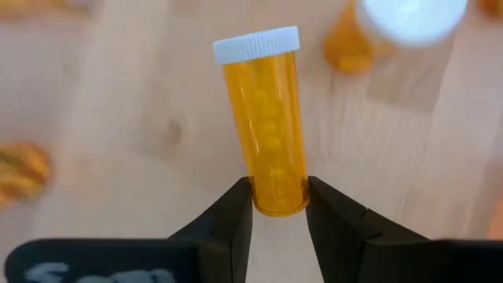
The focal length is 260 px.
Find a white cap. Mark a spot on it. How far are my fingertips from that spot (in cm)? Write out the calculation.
Where the fingertips would meet: at (277, 186), depth ~ 10.9 cm
White cap: at (255, 45), depth ~ 7.1 cm
Forward = object depth - fingertip depth = 7.1 - 10.9 = -3.8 cm
Right of the fingertips ~ -1.0 cm
Down from the fingertips ~ -4.5 cm
Straight-line distance = sqrt(forward**2 + right**2 + down**2) = sqrt((-3.8)**2 + (-1.0)**2 + (-4.5)**2) = 6.0 cm
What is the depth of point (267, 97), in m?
0.081
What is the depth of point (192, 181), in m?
0.170
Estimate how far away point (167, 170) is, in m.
0.170
